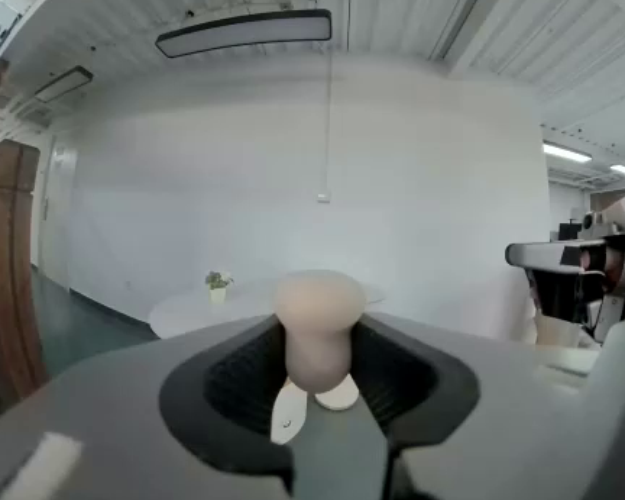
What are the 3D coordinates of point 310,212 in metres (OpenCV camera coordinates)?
(-0.017, -0.264, 1.517)

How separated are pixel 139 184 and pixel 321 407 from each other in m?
2.294

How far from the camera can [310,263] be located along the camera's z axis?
154.9cm

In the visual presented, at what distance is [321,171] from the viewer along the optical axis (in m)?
1.483

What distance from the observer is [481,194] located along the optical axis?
1.390m

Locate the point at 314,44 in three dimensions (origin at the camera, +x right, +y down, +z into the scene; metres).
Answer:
(0.007, -1.688, 1.316)

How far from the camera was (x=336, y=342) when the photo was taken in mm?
108

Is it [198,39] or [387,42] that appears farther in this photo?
[387,42]

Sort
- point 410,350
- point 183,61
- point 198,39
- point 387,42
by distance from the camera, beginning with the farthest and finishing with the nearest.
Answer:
point 183,61, point 387,42, point 198,39, point 410,350

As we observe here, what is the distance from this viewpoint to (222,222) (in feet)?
5.209

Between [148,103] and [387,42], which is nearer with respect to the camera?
[387,42]

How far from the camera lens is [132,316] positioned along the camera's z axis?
5.812ft

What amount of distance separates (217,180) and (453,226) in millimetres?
1830

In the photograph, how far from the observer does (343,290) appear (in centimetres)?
10.4

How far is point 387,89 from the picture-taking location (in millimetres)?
1373

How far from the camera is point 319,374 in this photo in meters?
0.113

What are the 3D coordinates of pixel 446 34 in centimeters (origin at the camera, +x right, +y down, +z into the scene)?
(103.6, -158.9, 98.4)

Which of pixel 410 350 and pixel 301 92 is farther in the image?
pixel 301 92

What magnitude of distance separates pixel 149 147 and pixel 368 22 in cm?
215.2

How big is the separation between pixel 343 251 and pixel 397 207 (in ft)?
1.612

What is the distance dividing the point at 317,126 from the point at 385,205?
776 mm

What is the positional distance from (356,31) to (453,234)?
5.697 ft

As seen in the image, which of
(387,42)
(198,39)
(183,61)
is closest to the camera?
(198,39)
